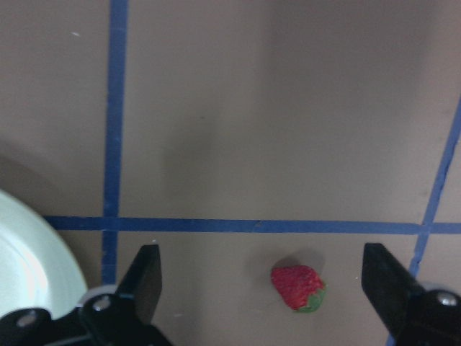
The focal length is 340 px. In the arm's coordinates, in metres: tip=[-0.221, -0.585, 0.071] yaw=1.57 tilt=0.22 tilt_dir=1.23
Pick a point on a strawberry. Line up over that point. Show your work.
Strawberry: at (301, 288)
Going straight down, the gripper lands at: (232, 199)
Error right in the image ≈ 0.042 m
Error up in the image ≈ -0.060 m
Image right, in the arm's axes = (cos(yaw), sin(yaw)) = (cos(1.57), sin(1.57)) = (0.001, 1.000)
Image up, in the arm's axes = (-sin(yaw), cos(yaw)) = (-1.000, 0.001)
Move = error right · image right + error up · image up = 0.042 · (0.001, 1.000) + (-0.060) · (-1.000, 0.001) = (0.060, 0.042) m
New position = tip + move = (-0.221, -0.585) + (0.060, 0.042) = (-0.161, -0.543) m
Length of the move = √(0.060² + 0.042²) = 0.073 m
Already lined up (within 0.02 m)? 0.073 ≥ 0.02, so no
